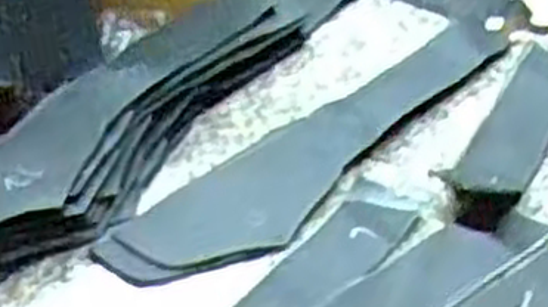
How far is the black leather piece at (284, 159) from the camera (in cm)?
43.7
